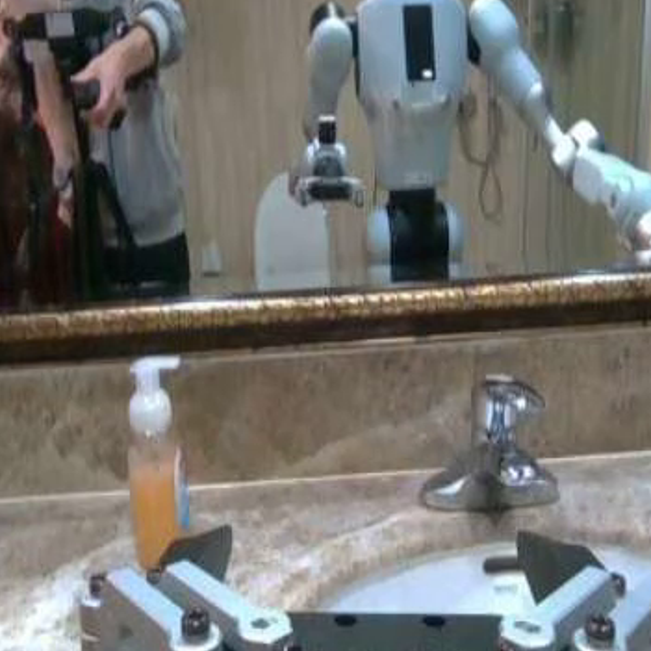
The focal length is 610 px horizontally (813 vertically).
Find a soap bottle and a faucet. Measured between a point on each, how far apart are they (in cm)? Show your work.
Soap bottle: pixel (154, 455), depth ≈ 56.8 cm
Faucet: pixel (496, 477), depth ≈ 66.1 cm
Gap in the image plane ≈ 34.6 cm
Depth gap = 66.1 - 56.8 = 9.3 cm
Straight-line distance = √(gap in the image plane² + depth gap²) = √(34.6² + 9.3²) = 35.8 cm
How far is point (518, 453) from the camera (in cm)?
66.6
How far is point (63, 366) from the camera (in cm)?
64.3
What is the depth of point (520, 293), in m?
0.694
